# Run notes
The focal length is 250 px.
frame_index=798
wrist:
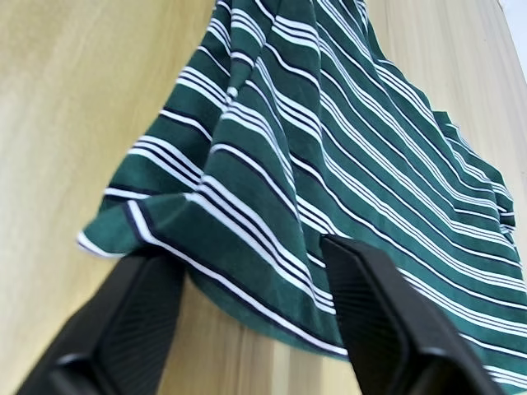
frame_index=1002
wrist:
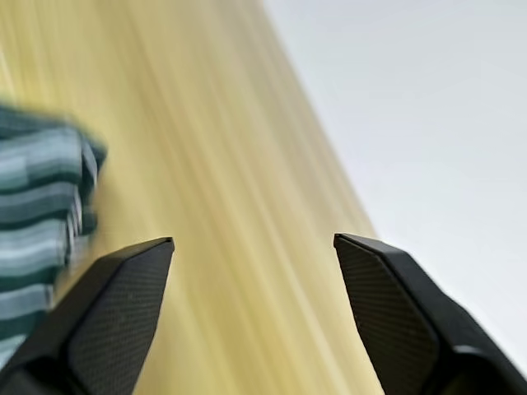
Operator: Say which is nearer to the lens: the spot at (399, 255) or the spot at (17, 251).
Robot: the spot at (399, 255)
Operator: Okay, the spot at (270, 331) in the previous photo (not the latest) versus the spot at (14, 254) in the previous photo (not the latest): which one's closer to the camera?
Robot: the spot at (14, 254) in the previous photo (not the latest)
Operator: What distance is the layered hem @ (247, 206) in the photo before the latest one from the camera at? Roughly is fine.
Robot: 9cm
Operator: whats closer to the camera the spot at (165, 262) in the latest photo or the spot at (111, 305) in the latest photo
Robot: the spot at (111, 305) in the latest photo
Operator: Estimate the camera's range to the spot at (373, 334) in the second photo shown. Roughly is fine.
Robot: 7cm
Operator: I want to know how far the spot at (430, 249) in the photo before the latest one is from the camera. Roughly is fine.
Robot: 19cm
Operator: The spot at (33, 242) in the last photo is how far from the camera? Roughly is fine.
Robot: 13cm
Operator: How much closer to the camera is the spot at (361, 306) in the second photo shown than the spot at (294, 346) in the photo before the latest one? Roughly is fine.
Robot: 3cm
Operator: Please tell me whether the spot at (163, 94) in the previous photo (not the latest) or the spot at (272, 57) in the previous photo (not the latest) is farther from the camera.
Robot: the spot at (272, 57) in the previous photo (not the latest)
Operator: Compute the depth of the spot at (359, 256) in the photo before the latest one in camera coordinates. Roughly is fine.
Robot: 7cm
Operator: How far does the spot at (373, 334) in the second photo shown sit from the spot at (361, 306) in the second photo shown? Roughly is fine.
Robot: 1cm
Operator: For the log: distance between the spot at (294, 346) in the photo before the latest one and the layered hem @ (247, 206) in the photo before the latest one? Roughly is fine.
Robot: 7cm
